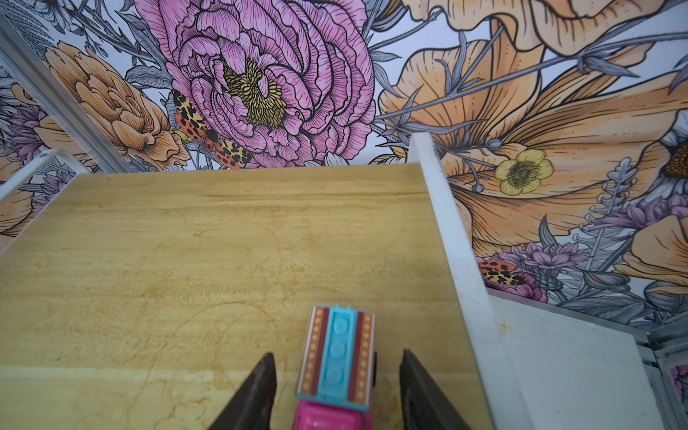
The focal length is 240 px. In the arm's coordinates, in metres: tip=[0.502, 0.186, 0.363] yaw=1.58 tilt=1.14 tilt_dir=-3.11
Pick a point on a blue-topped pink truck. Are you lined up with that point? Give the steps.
Blue-topped pink truck: pixel (337, 346)
Going straight down, the gripper lands at: (335, 365)
Error right in the image ≈ 0.002 m
Error up in the image ≈ 0.002 m
Image right, in the arm's axes = (cos(yaw), sin(yaw)) = (cos(1.58), sin(1.58)) = (-0.009, 1.000)
Image up, in the arm's axes = (-sin(yaw), cos(yaw)) = (-1.000, -0.009)
Move = error right × image right + error up × image up = 0.002 × (-0.009, 1.000) + 0.002 × (-1.000, -0.009) = (-0.002, 0.002) m
New position = tip + move = (0.502, 0.186) + (-0.002, 0.002) = (0.500, 0.188) m
Distance to move = √((-0.002)² + 0.002²) = 0.003 m
Lined up (within 0.02 m)? 0.003 < 0.02, so yes
